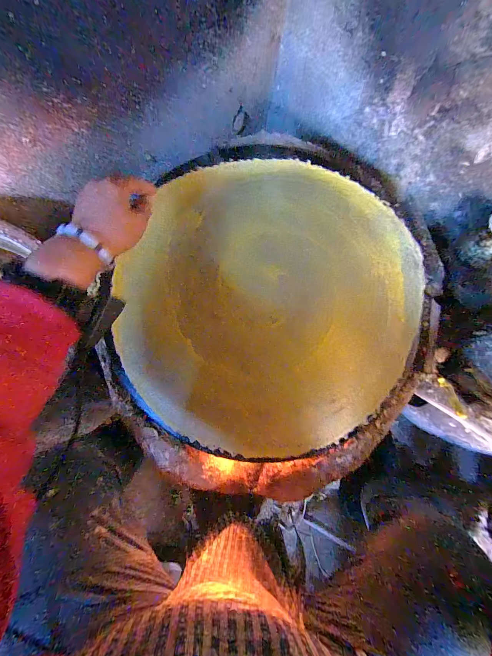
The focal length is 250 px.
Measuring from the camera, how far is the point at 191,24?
0.553 m

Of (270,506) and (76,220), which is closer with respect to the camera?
(76,220)

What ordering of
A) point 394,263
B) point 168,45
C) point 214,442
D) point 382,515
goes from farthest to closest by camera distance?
1. point 382,515
2. point 168,45
3. point 394,263
4. point 214,442

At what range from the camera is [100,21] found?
0.479m

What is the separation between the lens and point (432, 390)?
0.545 metres

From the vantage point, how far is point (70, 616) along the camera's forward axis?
304 millimetres

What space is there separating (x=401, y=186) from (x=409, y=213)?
0.688ft

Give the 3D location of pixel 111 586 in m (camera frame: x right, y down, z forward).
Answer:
(-0.186, 0.357, 0.346)

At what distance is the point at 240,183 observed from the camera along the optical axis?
45.9 cm

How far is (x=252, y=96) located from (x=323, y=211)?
55.8 centimetres

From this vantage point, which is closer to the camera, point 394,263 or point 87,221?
point 394,263

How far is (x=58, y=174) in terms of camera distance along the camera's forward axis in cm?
58.4

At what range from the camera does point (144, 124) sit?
631mm

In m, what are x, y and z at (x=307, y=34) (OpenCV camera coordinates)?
(0.155, -0.736, 0.629)

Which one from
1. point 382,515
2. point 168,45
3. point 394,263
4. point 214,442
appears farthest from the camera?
point 382,515

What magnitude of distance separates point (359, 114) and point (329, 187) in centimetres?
35.9

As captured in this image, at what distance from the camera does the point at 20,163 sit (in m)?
0.531

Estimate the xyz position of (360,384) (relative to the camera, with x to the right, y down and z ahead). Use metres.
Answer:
(0.196, 0.097, 0.430)

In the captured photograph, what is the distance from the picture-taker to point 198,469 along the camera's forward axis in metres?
0.454

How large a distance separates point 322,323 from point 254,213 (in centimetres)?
23.6

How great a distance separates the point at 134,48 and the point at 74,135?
22.2 centimetres

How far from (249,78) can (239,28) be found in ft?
0.334

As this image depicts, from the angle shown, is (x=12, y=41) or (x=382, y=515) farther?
(x=382, y=515)
